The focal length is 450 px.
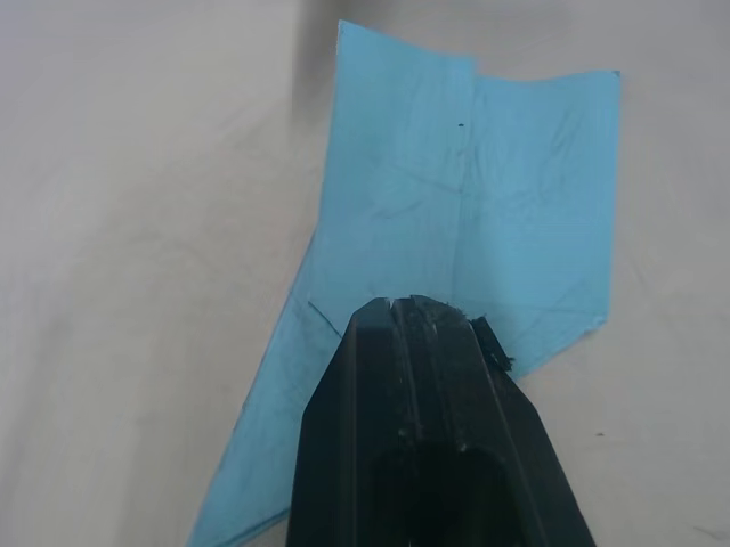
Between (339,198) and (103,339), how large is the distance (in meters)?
0.073

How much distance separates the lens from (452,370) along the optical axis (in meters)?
0.064

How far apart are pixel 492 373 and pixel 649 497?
0.154ft

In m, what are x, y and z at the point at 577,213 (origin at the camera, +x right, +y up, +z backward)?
(0.051, 0.014, -0.108)

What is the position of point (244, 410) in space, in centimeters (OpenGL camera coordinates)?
(-2.6, -2.9, -9.5)

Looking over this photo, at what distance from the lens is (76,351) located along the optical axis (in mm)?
118

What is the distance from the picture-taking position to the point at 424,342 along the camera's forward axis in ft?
0.225

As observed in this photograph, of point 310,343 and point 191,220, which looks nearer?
point 310,343

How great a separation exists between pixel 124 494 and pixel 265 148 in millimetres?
100

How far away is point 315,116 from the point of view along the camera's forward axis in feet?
0.465

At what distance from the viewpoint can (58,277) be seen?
13.2cm

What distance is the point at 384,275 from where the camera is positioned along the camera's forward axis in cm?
10.5

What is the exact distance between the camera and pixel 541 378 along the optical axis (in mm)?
94

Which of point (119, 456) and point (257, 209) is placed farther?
point (257, 209)

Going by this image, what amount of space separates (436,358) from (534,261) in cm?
5.0

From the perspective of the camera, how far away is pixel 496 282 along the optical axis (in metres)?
0.103

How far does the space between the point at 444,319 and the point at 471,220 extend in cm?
4.3

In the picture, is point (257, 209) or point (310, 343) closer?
point (310, 343)

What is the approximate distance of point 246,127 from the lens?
0.491 feet

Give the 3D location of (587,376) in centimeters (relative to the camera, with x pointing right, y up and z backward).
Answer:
(4.7, -2.2, -9.4)
